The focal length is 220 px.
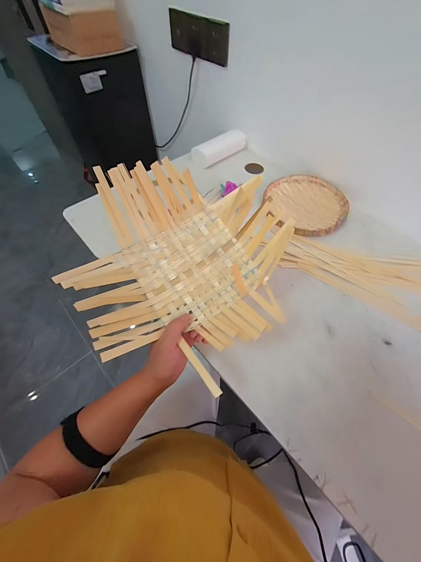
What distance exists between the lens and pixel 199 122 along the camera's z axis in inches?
34.19

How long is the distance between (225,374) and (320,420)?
0.530ft

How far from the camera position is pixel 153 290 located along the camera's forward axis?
1.086 feet

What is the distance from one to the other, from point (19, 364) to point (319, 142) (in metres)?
1.523

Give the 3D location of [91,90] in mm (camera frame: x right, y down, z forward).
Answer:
(-453, -724, 836)

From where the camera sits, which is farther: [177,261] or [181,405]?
[181,405]

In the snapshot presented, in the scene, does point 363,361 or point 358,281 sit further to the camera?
point 358,281

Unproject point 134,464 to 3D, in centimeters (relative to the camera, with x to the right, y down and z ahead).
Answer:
(-13.0, 31.3, 37.5)

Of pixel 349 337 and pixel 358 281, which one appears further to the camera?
pixel 358 281

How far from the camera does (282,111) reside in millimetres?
680

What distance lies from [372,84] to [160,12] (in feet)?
2.608

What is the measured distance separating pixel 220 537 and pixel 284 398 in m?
0.196

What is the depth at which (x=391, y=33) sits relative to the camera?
18.19 inches

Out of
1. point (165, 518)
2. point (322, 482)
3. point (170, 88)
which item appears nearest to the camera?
point (165, 518)

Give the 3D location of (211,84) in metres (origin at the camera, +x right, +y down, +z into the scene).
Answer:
(0.002, -0.690, 0.772)

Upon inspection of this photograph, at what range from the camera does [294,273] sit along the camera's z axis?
18.95 inches

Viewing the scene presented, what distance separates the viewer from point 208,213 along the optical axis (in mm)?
367

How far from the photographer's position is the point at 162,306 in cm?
32.5

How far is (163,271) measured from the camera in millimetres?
344

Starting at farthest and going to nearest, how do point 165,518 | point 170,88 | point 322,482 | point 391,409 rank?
point 170,88 → point 391,409 → point 322,482 → point 165,518

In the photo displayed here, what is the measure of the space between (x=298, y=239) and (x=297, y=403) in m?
0.344

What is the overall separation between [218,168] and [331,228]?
37.5cm

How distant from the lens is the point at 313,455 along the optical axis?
31.8 cm
